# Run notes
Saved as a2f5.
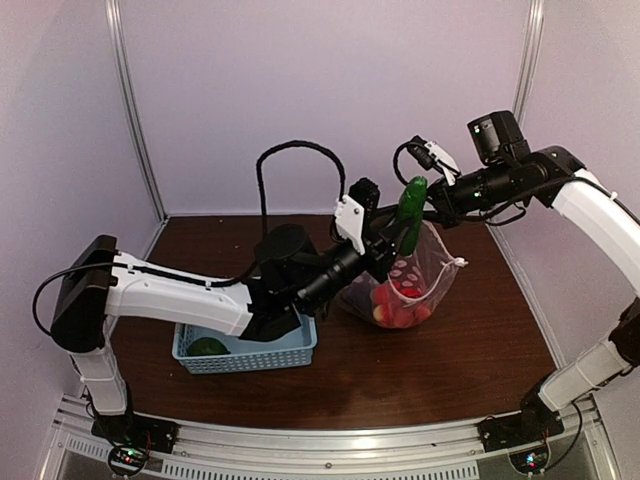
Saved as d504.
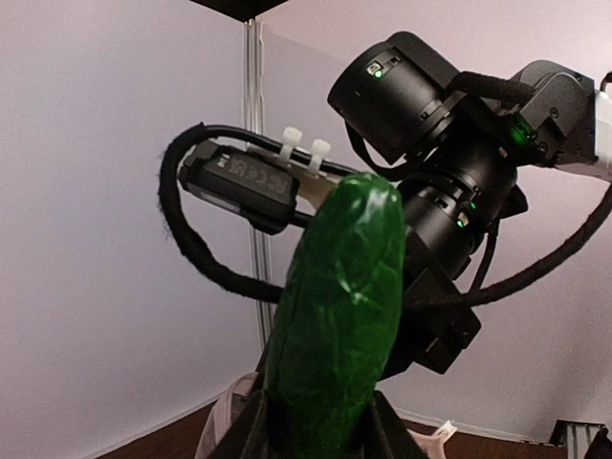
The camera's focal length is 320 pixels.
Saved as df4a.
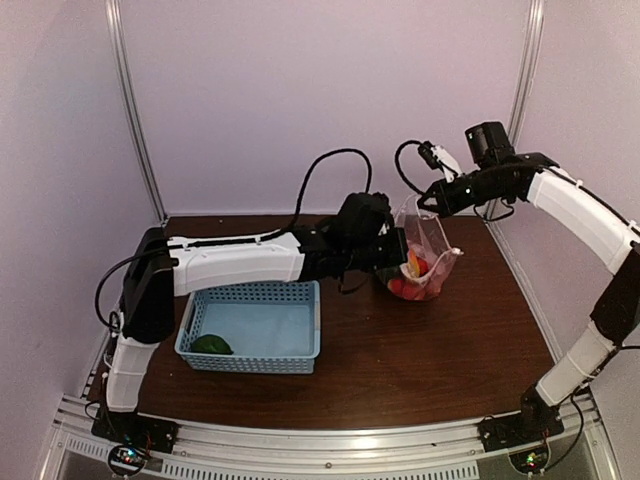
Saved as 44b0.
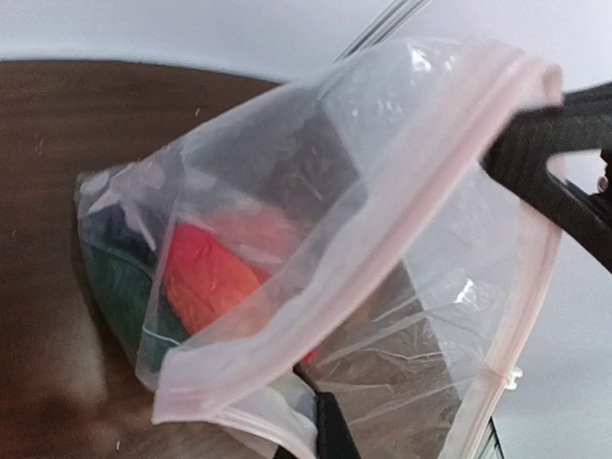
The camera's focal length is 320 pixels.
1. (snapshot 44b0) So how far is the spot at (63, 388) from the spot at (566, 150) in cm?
The distance separating the spot at (63, 388) and the spot at (566, 150) is roughly 30.7 cm.
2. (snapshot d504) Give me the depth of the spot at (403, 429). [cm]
The estimated depth of the spot at (403, 429) from the camera is 6.8 cm.
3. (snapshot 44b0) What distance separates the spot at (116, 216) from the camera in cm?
The distance from the camera to the spot at (116, 216) is 24.0 cm.
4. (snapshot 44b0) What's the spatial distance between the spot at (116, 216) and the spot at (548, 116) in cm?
As the crow flies, the spot at (116, 216) to the spot at (548, 116) is 28.9 cm.
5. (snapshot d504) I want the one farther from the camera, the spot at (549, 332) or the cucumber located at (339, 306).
Of the two, the spot at (549, 332) and the cucumber located at (339, 306), the farther is the spot at (549, 332).
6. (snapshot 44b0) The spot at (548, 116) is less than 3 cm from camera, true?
no
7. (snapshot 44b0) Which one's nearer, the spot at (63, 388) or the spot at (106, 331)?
Out of the spot at (63, 388) and the spot at (106, 331), closest to the camera is the spot at (63, 388).
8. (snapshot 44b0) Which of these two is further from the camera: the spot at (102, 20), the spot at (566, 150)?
Depth comparison of the spot at (102, 20) and the spot at (566, 150): the farther is the spot at (102, 20).
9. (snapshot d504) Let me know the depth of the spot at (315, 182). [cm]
The picture puts the spot at (315, 182) at a depth of 13.8 cm.
